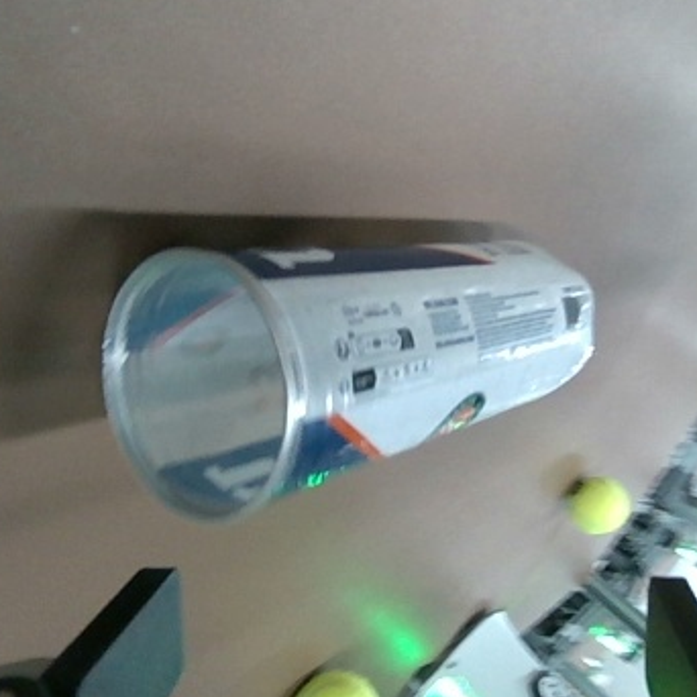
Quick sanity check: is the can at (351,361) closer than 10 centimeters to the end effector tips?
yes
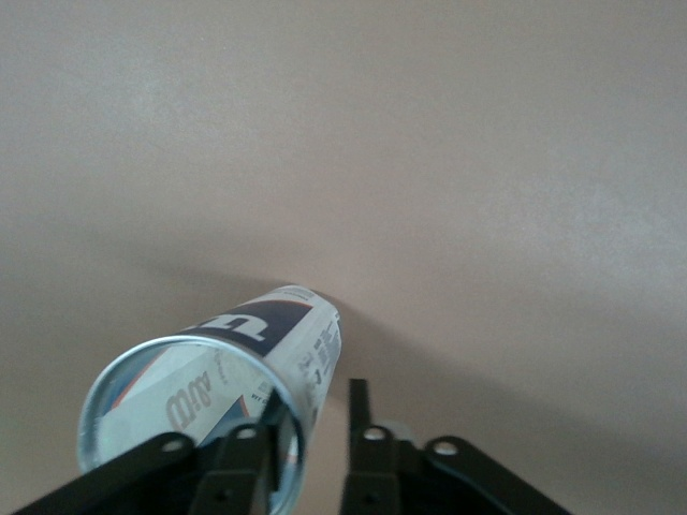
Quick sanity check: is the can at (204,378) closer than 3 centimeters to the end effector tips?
no
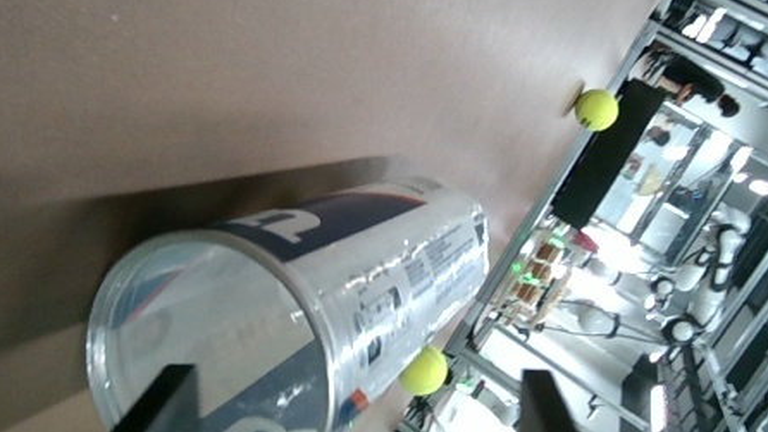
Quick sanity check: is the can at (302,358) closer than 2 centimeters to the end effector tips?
no
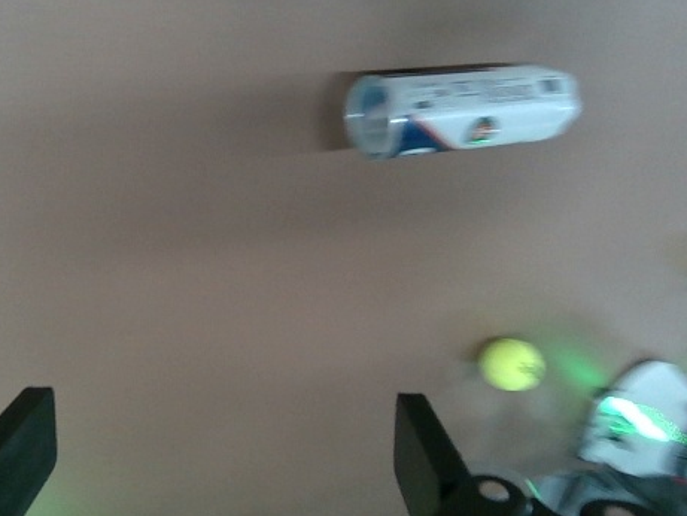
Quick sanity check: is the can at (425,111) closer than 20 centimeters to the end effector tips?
no
